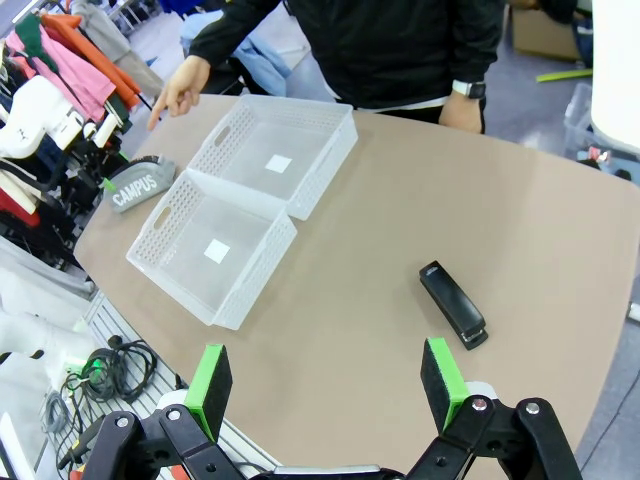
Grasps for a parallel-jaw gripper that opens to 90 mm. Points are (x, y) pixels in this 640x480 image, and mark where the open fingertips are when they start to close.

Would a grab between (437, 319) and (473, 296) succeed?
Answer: Yes

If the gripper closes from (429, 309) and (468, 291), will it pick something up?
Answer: Yes

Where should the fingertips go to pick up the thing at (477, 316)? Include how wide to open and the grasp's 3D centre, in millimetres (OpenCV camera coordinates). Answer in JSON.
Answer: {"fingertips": [[433, 314], [467, 290]], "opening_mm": 53, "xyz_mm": [163, 68, 431]}

